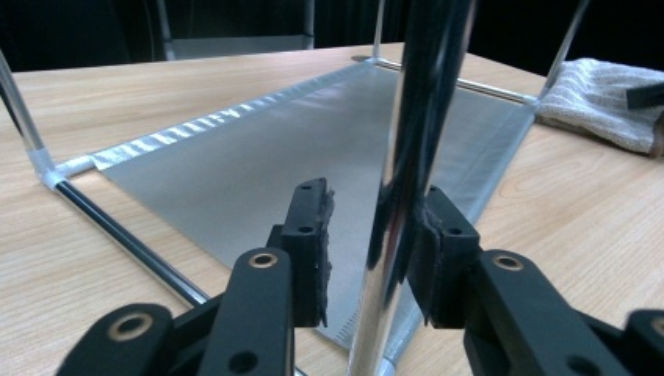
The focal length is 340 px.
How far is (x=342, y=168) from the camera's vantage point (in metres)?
0.294

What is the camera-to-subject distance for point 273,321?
2.17 inches

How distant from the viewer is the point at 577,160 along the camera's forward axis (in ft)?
1.125

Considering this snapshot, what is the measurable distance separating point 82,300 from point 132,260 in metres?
0.030

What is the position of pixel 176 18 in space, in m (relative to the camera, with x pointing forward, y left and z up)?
(1.664, 0.772, 0.843)

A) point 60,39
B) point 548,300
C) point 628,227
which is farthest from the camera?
point 60,39

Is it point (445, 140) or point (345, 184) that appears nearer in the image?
point (345, 184)

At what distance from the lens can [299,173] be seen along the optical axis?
28.2cm

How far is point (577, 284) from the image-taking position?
206 mm

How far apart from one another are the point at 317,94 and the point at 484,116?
0.690 ft

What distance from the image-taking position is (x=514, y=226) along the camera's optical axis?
0.247 meters

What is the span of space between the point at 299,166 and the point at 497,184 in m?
0.171

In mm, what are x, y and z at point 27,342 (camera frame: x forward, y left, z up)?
(153, 138, -69)

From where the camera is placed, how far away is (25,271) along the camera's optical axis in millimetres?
183

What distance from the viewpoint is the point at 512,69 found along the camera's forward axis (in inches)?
24.42

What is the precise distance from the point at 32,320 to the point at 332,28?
7.697ft
